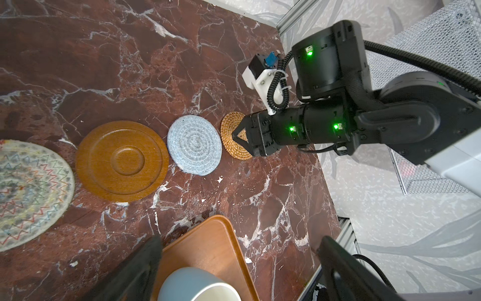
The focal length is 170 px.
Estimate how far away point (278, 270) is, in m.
0.378
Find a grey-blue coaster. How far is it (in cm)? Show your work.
Location: (194, 144)
Edge pixels: (189, 173), (199, 116)
Size in the image = √((199 − 189)² + (173 − 116)²) = 58 px
Real size ≈ 10.4 cm
Depth = focal length × real size ÷ size in the image = 170 × 10.4 ÷ 58 = 30.5 cm
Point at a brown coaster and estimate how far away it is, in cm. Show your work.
Location: (122, 154)
Edge pixels: (122, 121), (122, 202)
Size in the image = 202 − 121 = 81 px
Real size ≈ 10.7 cm
Depth = focal length × real size ÷ size in the image = 170 × 10.7 ÷ 81 = 22.5 cm
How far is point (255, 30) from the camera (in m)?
0.520
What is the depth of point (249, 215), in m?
0.360
